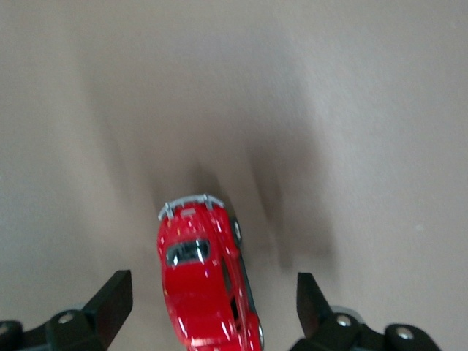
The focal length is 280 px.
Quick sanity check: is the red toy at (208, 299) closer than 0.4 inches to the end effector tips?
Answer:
no
